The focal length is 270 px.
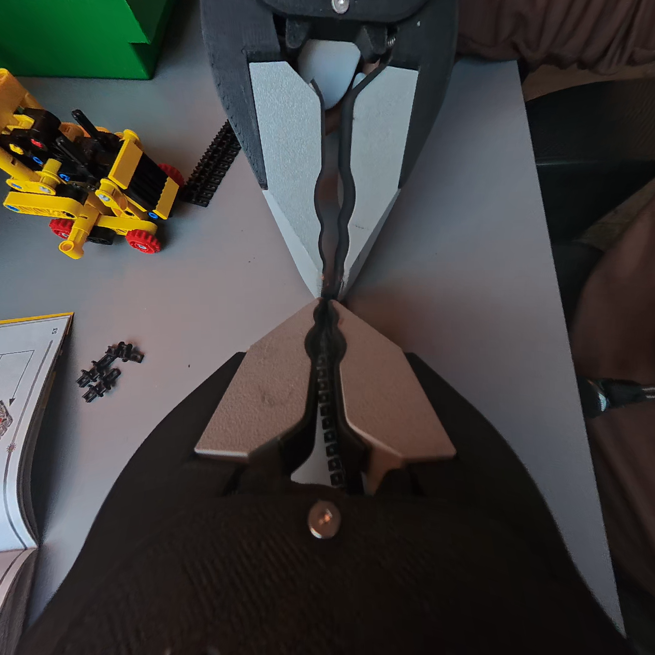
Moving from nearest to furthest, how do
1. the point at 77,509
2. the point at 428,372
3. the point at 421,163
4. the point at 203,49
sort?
the point at 428,372 → the point at 77,509 → the point at 421,163 → the point at 203,49

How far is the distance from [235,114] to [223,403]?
10.5 centimetres

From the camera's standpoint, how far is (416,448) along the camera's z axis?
66 millimetres

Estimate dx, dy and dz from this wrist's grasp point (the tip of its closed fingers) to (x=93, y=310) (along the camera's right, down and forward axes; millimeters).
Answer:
(-140, 5, 13)

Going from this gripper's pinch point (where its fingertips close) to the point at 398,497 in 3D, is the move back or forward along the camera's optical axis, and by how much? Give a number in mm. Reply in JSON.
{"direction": "back", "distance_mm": 100}

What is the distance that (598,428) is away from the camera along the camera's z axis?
0.198 m

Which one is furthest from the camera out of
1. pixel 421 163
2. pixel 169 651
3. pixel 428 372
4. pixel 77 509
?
pixel 421 163

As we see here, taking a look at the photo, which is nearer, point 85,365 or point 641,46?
point 85,365

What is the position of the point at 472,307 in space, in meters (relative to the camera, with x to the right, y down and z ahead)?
(0.085, -0.011, 0.160)

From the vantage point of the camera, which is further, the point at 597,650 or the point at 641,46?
the point at 641,46

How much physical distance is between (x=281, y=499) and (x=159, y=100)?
287 millimetres

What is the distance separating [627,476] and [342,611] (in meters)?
0.251

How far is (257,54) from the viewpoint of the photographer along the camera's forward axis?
96mm

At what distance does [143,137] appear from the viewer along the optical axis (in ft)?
0.659

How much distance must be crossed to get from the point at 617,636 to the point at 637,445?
8.50 inches

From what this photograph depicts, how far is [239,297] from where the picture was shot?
0.166 meters

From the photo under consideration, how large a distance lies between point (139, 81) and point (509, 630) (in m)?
0.343

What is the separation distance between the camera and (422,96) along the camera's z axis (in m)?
0.109

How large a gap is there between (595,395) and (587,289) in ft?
0.332

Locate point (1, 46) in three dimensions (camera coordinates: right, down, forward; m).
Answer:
(-0.236, -0.203, 0.199)

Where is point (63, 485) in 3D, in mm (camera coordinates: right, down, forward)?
(-134, 80, 139)

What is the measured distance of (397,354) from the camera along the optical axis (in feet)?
0.313

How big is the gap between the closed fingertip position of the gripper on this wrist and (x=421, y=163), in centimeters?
12.3

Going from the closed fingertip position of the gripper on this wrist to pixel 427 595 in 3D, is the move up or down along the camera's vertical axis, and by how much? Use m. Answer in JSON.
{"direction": "down", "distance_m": 0.055}

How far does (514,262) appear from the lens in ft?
0.550

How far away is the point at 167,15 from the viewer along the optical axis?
22.4 centimetres

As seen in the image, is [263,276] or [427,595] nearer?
[427,595]
